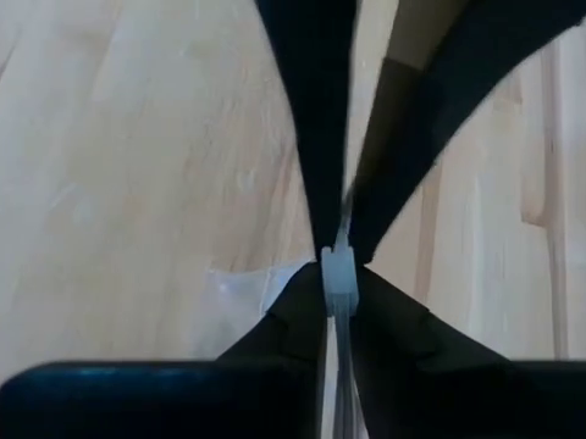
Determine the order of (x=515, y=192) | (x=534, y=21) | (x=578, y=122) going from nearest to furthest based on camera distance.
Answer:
(x=534, y=21)
(x=515, y=192)
(x=578, y=122)

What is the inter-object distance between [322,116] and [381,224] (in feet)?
0.105

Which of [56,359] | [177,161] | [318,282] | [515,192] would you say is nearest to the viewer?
[318,282]

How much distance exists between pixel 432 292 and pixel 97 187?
0.707 ft

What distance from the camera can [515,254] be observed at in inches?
11.42

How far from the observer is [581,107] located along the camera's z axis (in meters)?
0.348

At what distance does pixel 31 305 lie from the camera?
0.637 ft

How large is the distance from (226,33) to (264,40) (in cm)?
2.6

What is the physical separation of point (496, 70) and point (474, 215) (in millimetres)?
231

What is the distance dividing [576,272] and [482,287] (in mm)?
92

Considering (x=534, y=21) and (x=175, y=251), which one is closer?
(x=534, y=21)

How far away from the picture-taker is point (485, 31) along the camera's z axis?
71 millimetres

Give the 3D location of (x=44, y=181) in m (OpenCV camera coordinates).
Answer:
(-0.131, -0.020, 0.209)

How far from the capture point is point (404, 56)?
0.287 feet

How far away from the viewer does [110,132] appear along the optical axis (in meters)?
0.224

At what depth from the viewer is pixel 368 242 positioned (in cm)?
10.0

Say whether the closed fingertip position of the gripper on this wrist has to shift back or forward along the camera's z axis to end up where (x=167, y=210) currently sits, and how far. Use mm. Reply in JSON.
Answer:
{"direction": "forward", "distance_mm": 115}

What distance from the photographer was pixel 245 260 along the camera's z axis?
0.758 feet

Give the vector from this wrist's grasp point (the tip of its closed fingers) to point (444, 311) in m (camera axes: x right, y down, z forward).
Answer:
(0.090, 0.043, 0.153)

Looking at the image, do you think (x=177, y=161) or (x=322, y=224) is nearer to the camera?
(x=322, y=224)

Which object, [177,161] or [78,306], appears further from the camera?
[177,161]

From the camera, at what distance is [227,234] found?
0.758ft

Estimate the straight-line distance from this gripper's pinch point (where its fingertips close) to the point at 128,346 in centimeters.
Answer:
14.2

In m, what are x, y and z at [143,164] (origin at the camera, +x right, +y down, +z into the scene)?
(-0.085, -0.032, 0.226)

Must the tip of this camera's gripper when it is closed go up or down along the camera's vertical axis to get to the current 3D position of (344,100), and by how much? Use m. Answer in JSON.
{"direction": "up", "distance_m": 0.042}

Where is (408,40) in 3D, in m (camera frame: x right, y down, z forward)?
(0.026, -0.040, 0.087)

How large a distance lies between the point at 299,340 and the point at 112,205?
0.184 metres
